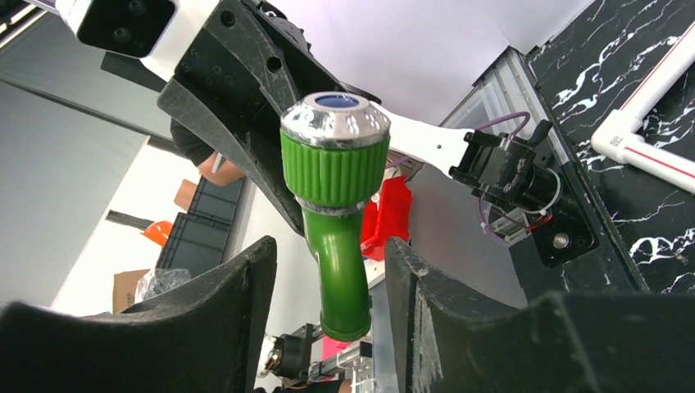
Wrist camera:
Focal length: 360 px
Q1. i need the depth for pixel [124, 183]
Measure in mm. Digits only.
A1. 2399

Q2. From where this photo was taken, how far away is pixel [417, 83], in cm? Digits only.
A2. 71.6

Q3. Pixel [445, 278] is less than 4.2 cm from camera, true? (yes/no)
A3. no

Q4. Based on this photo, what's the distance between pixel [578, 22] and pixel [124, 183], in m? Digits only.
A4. 2.645

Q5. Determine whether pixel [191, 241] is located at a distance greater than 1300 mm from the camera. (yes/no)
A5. yes

